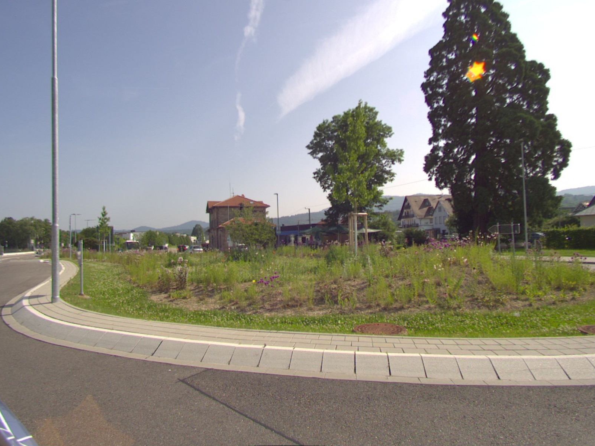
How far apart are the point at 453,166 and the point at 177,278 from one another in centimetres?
3359

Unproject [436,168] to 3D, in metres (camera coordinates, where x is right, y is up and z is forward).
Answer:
(15.78, 6.05, 42.58)

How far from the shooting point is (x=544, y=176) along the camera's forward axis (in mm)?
33363

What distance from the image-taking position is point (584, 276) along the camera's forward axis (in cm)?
916

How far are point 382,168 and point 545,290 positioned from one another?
35315 millimetres

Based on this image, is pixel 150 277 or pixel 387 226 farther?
pixel 387 226

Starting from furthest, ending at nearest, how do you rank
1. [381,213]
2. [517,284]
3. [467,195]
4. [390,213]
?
1. [390,213]
2. [381,213]
3. [467,195]
4. [517,284]

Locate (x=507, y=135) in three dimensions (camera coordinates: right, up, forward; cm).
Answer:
(1923, 775, 3441)

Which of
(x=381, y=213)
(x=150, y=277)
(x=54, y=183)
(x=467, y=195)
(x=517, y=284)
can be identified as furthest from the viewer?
(x=381, y=213)

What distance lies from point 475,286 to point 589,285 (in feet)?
13.0

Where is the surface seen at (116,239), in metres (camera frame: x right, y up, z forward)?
(-34.75, -3.09, 70.41)

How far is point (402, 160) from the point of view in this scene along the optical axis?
42634 millimetres

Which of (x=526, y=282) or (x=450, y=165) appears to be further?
(x=450, y=165)

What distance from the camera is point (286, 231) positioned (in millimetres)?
50735

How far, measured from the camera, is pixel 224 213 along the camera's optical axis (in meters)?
70.4

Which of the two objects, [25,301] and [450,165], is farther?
[450,165]

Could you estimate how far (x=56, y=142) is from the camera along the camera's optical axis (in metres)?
7.54

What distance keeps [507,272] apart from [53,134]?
10139 millimetres

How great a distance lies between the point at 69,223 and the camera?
88.4ft

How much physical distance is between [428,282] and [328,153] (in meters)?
34.6

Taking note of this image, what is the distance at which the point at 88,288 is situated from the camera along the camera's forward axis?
10.3 m

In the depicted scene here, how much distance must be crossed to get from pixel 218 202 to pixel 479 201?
171 ft

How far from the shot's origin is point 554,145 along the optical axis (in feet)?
111
